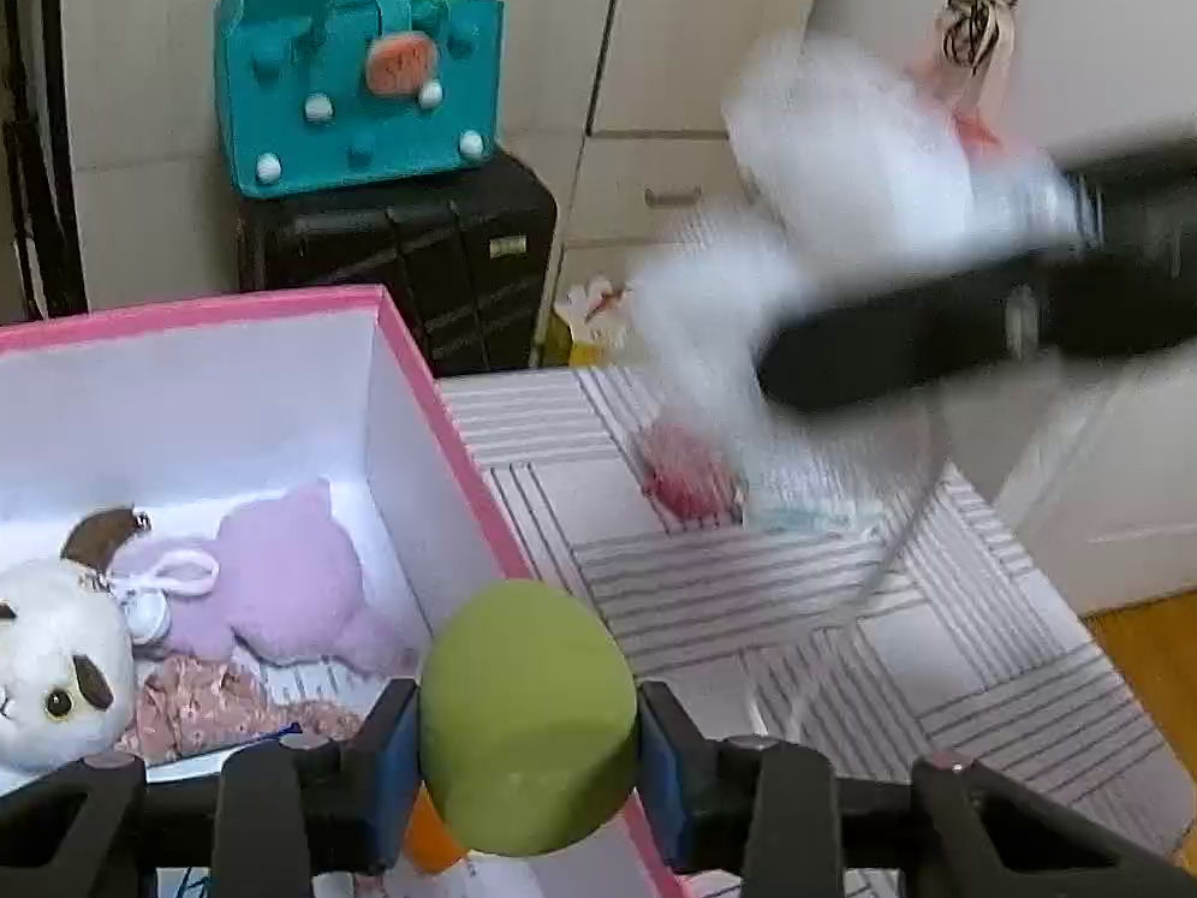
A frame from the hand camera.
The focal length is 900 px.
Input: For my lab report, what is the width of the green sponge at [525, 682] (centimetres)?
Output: 3.4
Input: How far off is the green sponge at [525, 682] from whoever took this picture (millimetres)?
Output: 136
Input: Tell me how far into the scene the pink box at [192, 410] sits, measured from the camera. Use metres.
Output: 0.365
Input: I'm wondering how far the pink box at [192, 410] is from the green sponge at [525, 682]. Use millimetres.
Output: 276
